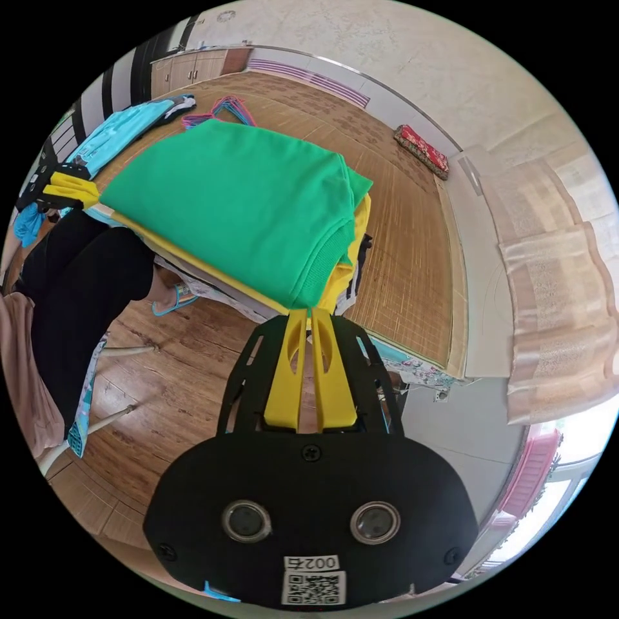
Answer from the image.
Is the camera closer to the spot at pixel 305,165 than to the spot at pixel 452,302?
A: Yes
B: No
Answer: A
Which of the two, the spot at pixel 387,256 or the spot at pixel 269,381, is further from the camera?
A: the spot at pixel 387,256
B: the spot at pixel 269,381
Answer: A
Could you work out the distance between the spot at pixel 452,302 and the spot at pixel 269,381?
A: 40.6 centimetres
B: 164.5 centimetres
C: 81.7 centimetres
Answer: C
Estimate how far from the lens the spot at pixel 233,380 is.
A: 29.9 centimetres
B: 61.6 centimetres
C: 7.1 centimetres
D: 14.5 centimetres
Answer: C
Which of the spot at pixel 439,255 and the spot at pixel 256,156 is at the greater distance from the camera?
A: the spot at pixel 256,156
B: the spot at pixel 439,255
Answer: B
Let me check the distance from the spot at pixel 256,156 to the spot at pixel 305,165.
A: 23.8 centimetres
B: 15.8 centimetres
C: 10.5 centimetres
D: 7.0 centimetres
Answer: D
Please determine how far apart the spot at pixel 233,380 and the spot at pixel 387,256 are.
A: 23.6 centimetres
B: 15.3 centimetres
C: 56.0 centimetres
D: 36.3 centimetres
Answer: C
